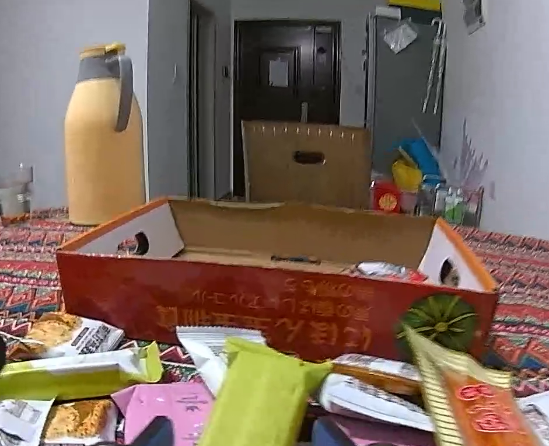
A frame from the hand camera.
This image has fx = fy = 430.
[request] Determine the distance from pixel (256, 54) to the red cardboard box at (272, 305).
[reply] Approx. 4.90 m
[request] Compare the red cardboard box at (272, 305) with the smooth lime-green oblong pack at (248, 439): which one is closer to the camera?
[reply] The smooth lime-green oblong pack
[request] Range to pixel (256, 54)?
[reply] Approx. 4.75 m
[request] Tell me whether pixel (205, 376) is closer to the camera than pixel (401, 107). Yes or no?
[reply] Yes
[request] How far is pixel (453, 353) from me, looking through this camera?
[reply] Approx. 0.26 m
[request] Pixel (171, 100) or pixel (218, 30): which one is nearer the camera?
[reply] Pixel (171, 100)
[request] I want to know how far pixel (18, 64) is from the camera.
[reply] Approx. 2.78 m
